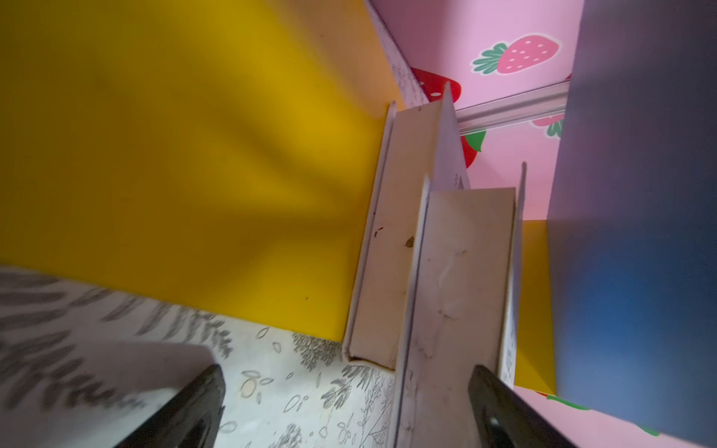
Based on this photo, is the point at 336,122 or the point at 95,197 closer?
the point at 95,197

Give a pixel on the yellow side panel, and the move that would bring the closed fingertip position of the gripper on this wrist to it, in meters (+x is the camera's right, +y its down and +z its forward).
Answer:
[174,155], offset (-0.051, -0.073, -0.019)

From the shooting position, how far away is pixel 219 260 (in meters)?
0.086

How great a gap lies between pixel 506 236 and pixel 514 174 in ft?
1.196

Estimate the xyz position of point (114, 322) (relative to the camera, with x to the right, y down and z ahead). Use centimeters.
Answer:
(-6.7, 2.3, 7.2)

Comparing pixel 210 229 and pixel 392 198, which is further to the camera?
pixel 392 198

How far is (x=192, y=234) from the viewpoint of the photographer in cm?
7.9

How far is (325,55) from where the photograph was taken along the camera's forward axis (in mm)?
135

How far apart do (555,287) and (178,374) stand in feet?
1.103

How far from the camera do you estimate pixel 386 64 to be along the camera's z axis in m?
0.199

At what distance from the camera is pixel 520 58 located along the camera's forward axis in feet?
1.057

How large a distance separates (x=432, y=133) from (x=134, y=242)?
170 mm

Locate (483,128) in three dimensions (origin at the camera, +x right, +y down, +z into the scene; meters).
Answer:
(0.239, -0.177, 0.442)

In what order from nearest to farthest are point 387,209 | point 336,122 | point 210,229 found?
1. point 210,229
2. point 336,122
3. point 387,209

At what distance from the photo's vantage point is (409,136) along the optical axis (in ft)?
0.599

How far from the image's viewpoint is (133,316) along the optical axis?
7.6 cm

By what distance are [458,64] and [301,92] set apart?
0.313m

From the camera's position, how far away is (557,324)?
25.8 centimetres
